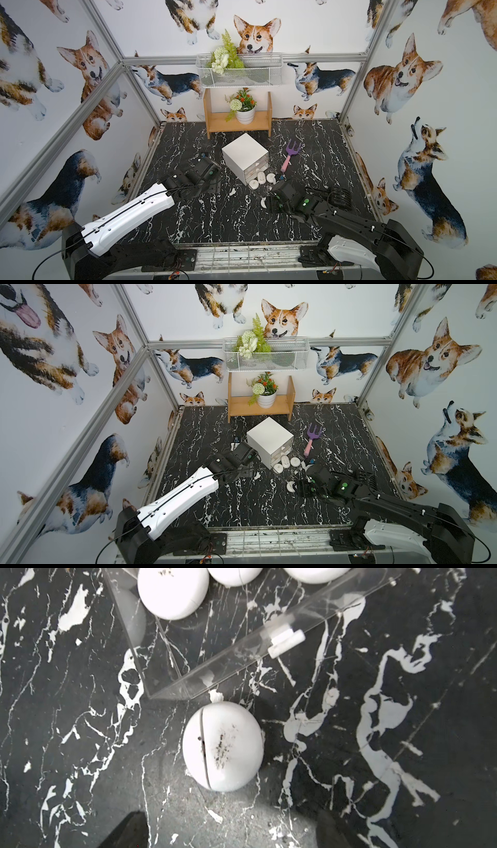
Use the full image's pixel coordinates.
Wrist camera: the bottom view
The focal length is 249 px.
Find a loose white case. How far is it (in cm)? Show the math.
Position in the image: (222, 750)
Endpoints: (182, 740), (264, 752)
Size in pixels = √((264 - 182)² + (752 - 740)²) = 83 px
Physical size ≈ 4.9 cm
Distance from the camera = focal length · physical size / size in pixels = 249 · 4.9 / 83 = 14.7 cm
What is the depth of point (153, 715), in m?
0.18
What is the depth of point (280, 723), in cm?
15.4
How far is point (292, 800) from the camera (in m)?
0.15
